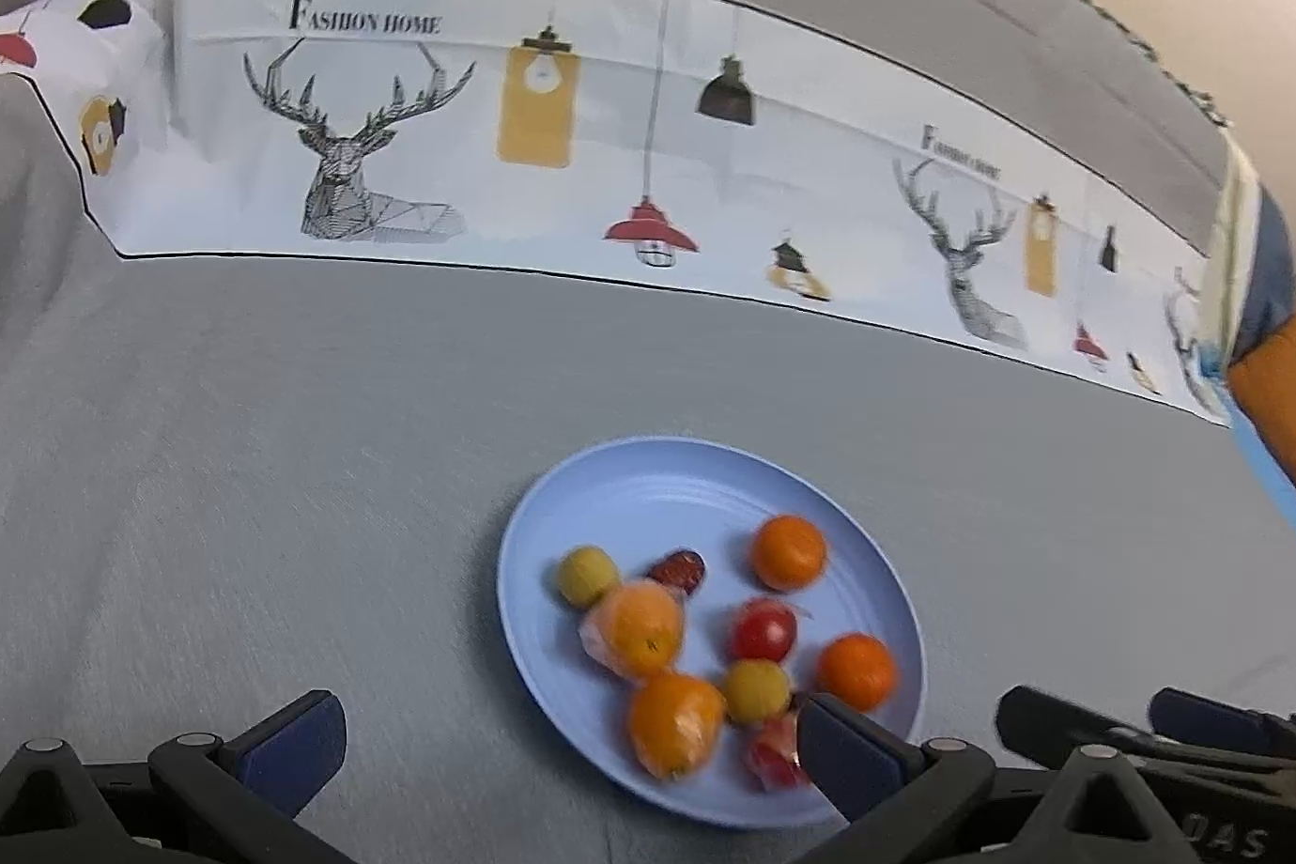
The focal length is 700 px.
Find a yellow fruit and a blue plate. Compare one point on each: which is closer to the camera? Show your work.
Yellow fruit: pixel (755, 688), depth ≈ 26.7 cm
Blue plate: pixel (645, 498), depth ≈ 34.4 cm
Comparison: 26.7 < 34.4
Closer: yellow fruit
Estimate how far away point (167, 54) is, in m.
0.400
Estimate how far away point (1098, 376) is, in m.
0.678
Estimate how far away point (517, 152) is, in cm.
51.2
